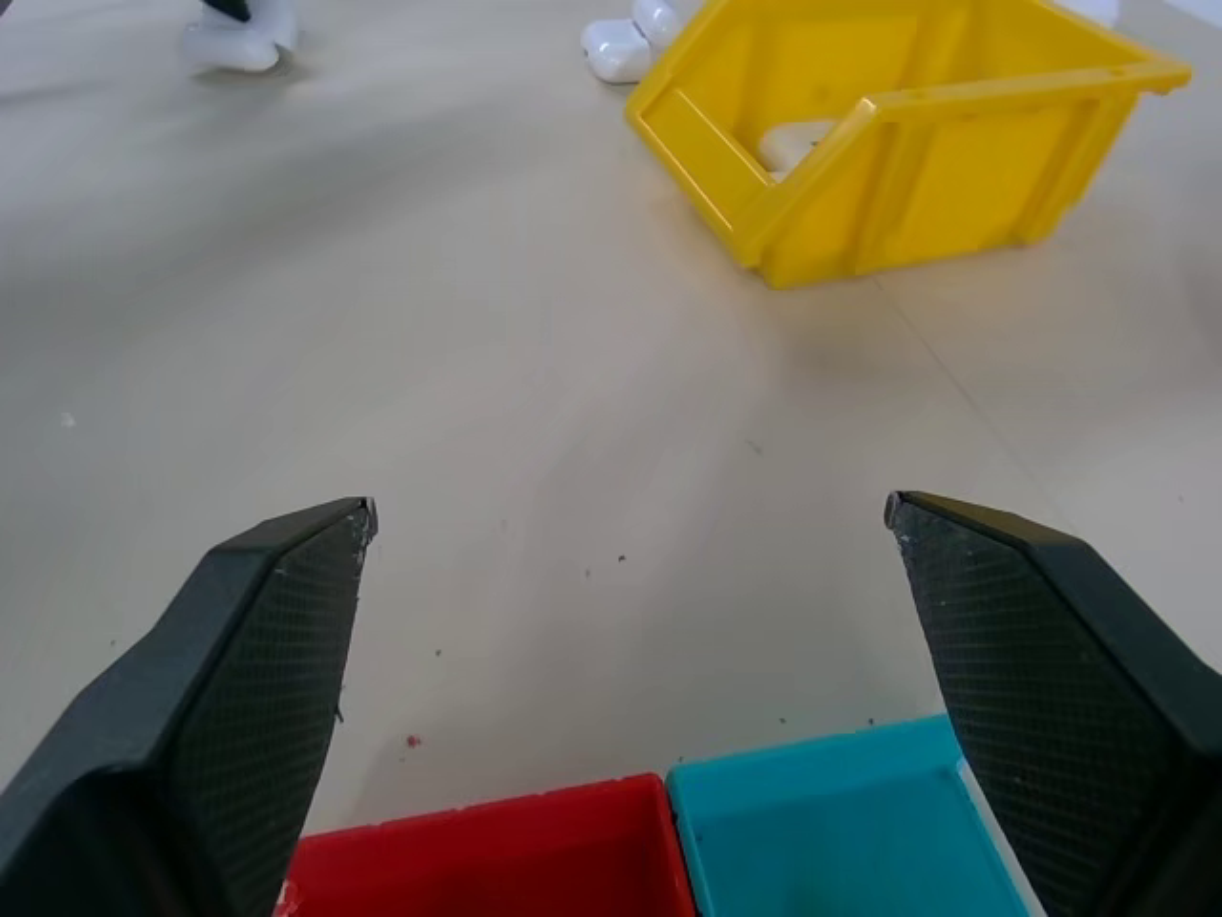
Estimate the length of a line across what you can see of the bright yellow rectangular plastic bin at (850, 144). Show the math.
Actual size ~ 18.2 cm
Endpoints: (646, 144), (1114, 144)
Size in the image = 1114 - 646 = 468 px
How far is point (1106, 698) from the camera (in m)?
0.063
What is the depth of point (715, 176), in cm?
29.0
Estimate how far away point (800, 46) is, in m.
0.334
